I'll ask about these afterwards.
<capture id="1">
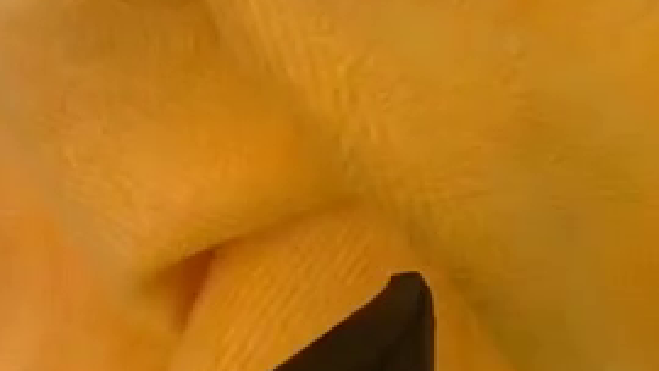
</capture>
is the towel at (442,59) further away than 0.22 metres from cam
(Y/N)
N
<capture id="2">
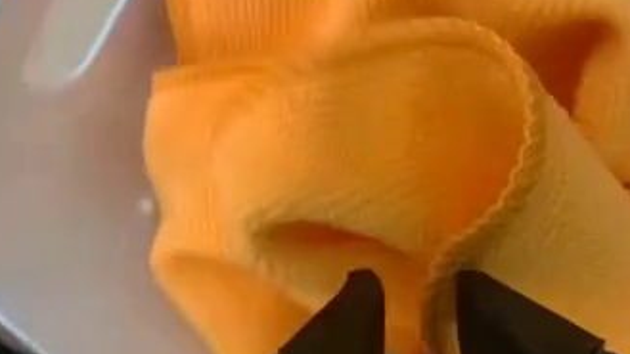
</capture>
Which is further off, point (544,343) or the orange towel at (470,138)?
the orange towel at (470,138)
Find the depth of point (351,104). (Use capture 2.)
around 0.119 metres
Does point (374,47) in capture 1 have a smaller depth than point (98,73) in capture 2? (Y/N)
Y
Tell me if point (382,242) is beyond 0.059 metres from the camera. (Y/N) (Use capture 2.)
Y
